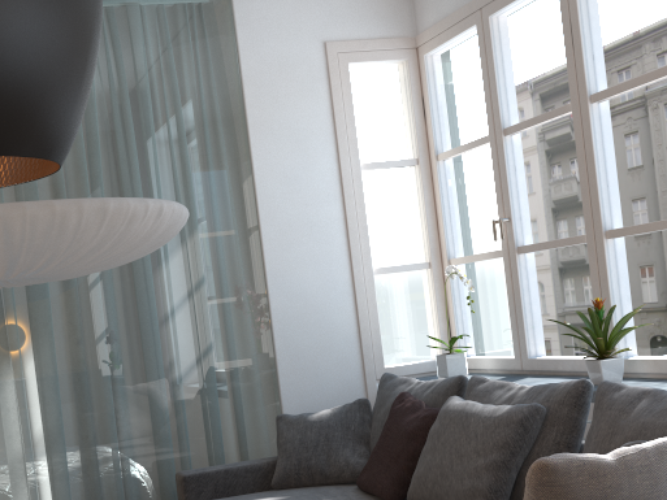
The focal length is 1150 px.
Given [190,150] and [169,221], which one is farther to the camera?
[190,150]

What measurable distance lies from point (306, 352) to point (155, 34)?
170 centimetres

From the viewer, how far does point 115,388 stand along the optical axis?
533 cm

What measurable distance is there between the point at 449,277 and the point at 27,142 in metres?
4.85

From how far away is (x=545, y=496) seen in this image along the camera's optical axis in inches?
102

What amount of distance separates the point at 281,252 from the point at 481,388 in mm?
1589

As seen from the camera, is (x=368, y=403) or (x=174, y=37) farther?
(x=174, y=37)

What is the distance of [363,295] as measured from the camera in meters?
5.79

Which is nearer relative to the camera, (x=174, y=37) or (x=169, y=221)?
(x=169, y=221)

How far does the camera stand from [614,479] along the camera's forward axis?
2.61 metres

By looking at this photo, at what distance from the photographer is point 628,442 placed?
11.0 ft

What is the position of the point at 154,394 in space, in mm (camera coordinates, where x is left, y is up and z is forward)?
(852, -684, 5386)

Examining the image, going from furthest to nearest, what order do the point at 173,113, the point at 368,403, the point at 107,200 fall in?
the point at 173,113, the point at 368,403, the point at 107,200

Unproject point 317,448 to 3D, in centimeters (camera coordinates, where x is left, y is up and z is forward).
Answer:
(7, -88, 505)

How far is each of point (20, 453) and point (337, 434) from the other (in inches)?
57.6

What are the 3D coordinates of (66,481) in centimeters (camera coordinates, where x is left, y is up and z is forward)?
(124, -107, 521)

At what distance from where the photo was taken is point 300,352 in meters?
5.66

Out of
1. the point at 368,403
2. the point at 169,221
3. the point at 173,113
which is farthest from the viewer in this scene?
the point at 173,113

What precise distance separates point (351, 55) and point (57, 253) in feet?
8.65

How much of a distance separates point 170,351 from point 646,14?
24.7 metres

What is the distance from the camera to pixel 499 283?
30.8m

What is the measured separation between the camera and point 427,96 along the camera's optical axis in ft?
19.5

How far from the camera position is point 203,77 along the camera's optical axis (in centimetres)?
561
